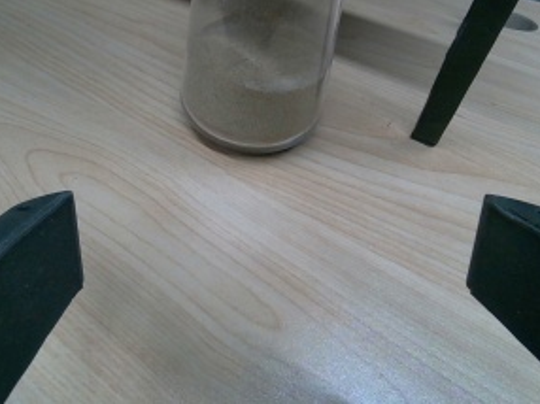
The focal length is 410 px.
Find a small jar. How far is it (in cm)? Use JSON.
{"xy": [263, 55], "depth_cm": 13.1}
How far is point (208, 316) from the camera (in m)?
0.110
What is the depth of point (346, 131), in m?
0.174
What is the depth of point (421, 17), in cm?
27.1
